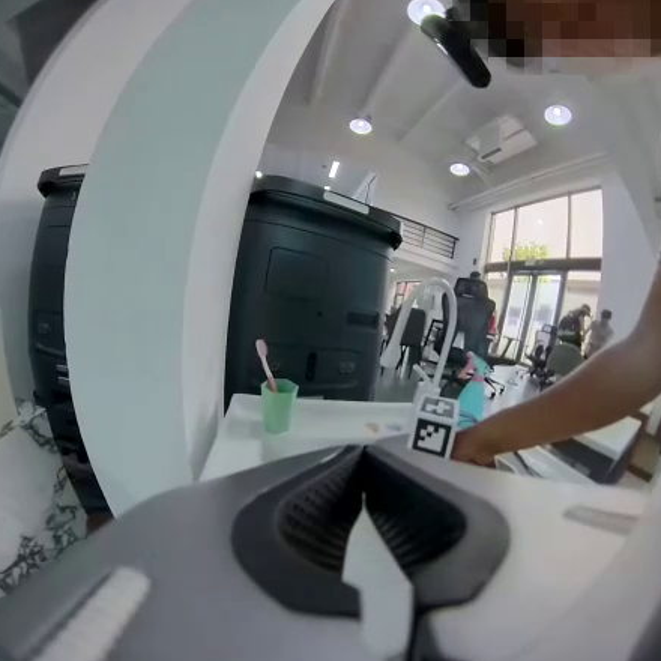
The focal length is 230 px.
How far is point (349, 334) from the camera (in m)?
0.697
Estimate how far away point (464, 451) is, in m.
0.299
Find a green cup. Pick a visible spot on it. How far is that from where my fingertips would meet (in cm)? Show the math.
Where the fingertips would meet: at (372, 436), depth ≈ 11.0 cm
Green cup: at (277, 404), depth ≈ 40.4 cm
Forward = object depth - fingertip depth = 40.4 - 11.0 = 29.4 cm
Right of the fingertips ≈ -15.8 cm
Down from the fingertips ≈ 8.4 cm
Straight-line distance = √(forward² + right² + down²) = √(29.4² + (-15.8)² + 8.4²) = 34.4 cm
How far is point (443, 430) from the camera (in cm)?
29.9
